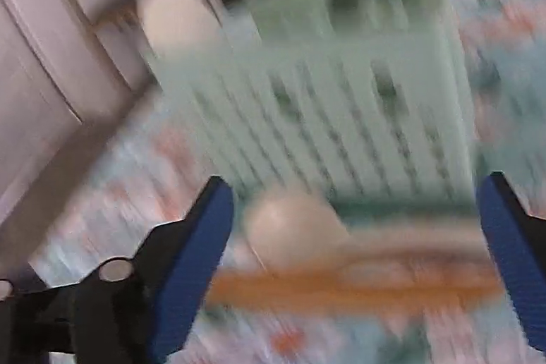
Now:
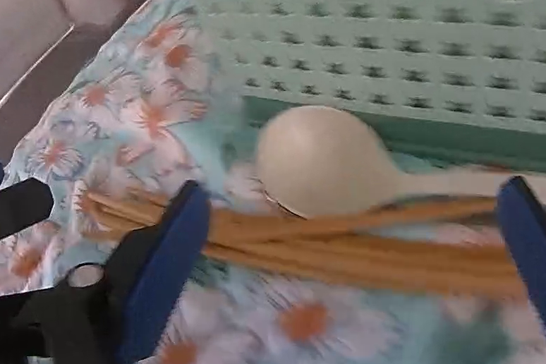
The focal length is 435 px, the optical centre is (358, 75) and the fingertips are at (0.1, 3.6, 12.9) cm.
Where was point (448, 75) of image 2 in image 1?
[373, 169]
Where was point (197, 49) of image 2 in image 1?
[193, 151]
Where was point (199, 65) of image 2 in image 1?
[197, 163]
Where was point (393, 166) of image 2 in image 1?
[344, 230]
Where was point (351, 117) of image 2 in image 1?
[313, 199]
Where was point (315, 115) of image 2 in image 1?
[286, 200]
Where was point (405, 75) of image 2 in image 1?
[343, 171]
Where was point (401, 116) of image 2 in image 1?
[346, 195]
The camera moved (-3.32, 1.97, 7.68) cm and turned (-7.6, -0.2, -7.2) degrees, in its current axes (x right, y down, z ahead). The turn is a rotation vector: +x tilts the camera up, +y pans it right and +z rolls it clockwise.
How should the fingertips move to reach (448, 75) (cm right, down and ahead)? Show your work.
Match in image 1: (373, 169)
Lens distortion: small
Without the rotation = (373, 169) rotated by (7.6, 0.2, 7.2) degrees = (366, 111)
Parallax in x = 366 - 448 = -82 px
Pixels from centre = 366 - 358 = 8 px
Depth = (focal length · move right - pixels from centre · move ahead) / parallax = (435 · (-3.32) - 8 · 7.68) / (-82) = (-1444.2 - 61.44) / (-82) = -1505.64 / (-82) = 18.4 cm
Right of the camera = (x - centre x) · depth / focal length = (448 - 358) · 18.4 / 435 = 3.8 cm
Down from the camera = (y - centre y) · depth / focal length = (75 - 75) · 18.4 / 435 = 0.0 cm
From the fingertips = (right, down, depth) - fingertips = (3.8, 0.0, 18.4) - (0.1, 3.6, 12.9) = (3.7, -3.6, 5.5) cm
Between the fingers? no
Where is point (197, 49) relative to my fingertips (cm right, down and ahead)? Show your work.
Match in image 1: (193, 151)
Lens distortion: too large to triangulate
Depth ≈ 28.5 cm
Right of the camera ≈ -11.2 cm
Down from the camera ≈ -1.8 cm
From the fingertips = (right, down, depth) - fingertips = (-11.2, -1.8, 28.5) - (0.1, 3.6, 12.9) = (-11.3, -5.4, 15.6) cm
Between the fingers? no
